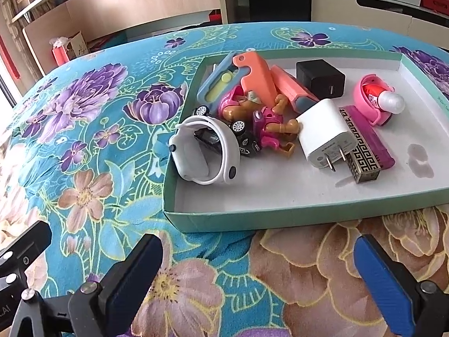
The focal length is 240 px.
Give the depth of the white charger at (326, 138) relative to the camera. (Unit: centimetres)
17.5
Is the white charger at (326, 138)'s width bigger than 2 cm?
Yes
